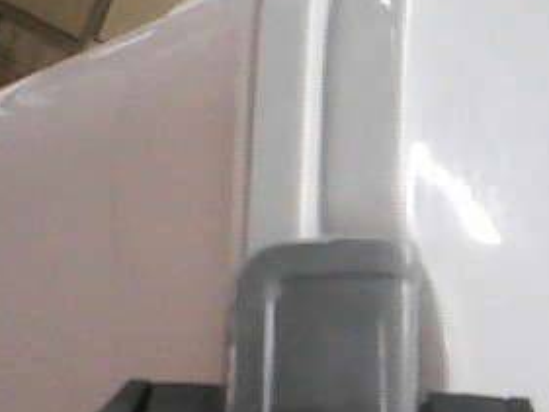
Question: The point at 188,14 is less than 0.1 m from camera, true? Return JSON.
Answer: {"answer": false}

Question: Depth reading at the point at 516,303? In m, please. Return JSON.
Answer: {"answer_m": 0.149}

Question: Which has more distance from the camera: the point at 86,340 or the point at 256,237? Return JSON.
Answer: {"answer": "point at 86,340"}

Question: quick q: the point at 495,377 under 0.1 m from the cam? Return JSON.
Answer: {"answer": false}

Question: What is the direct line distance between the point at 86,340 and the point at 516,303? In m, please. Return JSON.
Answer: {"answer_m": 0.067}

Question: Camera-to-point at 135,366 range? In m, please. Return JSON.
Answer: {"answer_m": 0.142}

